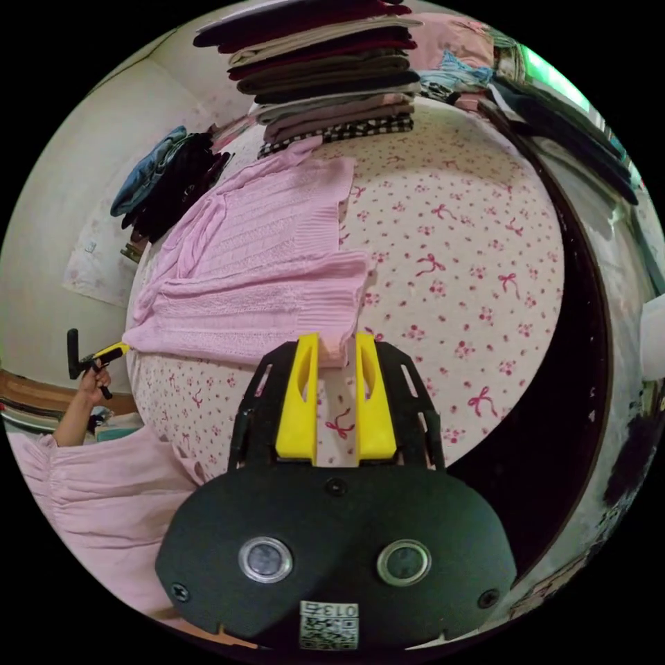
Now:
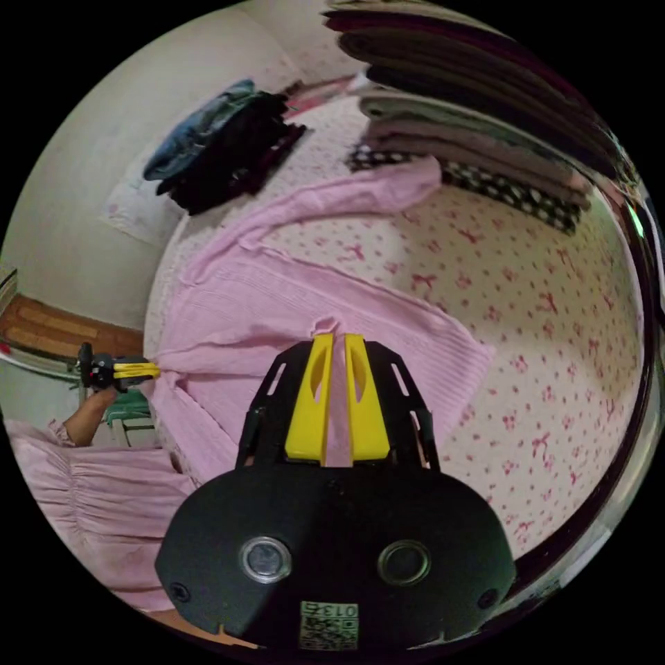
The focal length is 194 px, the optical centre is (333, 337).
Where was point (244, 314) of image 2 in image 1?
[216, 245]
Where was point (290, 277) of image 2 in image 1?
[242, 213]
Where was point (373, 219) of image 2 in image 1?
[283, 171]
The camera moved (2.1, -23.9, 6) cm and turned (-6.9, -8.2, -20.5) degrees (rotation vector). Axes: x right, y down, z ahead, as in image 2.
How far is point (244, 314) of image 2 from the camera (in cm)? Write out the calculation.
Same point in image 1: (216, 245)
Lens distortion: too large to triangulate
Depth ≈ 24.2 cm
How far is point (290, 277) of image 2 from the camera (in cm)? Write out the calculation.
Same point in image 1: (242, 213)
Lens distortion: too large to triangulate
Depth ≈ 22.7 cm
